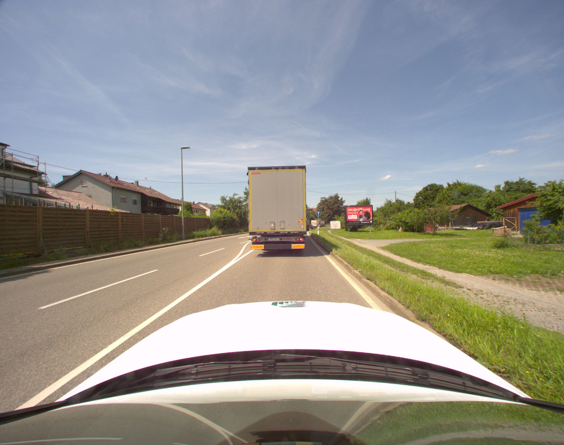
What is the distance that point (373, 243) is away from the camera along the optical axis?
1887 cm

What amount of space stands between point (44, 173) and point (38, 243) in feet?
66.9

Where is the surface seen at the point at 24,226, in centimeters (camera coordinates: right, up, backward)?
(-972, -19, -786)

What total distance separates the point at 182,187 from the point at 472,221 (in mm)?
47957

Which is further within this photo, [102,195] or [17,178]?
[102,195]

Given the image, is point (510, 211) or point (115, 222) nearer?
point (115, 222)

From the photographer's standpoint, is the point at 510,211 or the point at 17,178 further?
the point at 510,211

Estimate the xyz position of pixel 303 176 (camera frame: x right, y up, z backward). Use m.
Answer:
(0.76, 1.95, -9.29)

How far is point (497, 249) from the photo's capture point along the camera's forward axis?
39.5ft

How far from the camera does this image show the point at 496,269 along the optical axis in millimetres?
7613

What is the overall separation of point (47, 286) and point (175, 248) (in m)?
7.90

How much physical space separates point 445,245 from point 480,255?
4.33 meters

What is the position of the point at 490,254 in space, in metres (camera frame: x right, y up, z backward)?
(9.59, -1.53, -9.89)

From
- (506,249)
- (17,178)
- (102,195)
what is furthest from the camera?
(102,195)

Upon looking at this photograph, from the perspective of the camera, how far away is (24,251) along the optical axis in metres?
7.80

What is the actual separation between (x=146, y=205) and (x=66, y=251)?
1389 inches

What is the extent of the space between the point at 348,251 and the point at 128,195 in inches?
1626

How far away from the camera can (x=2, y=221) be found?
23.7 feet

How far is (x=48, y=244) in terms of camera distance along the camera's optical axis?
860 centimetres

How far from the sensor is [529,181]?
50.1 meters

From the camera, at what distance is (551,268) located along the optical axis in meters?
7.14

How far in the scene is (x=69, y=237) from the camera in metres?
9.42

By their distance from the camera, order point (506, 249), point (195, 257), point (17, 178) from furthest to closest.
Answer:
point (17, 178) → point (506, 249) → point (195, 257)
